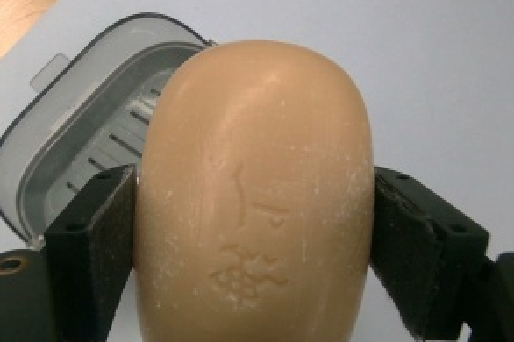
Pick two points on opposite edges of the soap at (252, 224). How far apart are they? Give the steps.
Actual size ≈ 5.7 cm
Endpoints: (135, 212), (369, 236)
Size in pixels = √((369 − 135)² + (236 − 212)²) = 235 px
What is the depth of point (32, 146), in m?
0.180
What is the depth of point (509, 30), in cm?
23.3
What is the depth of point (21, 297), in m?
0.064
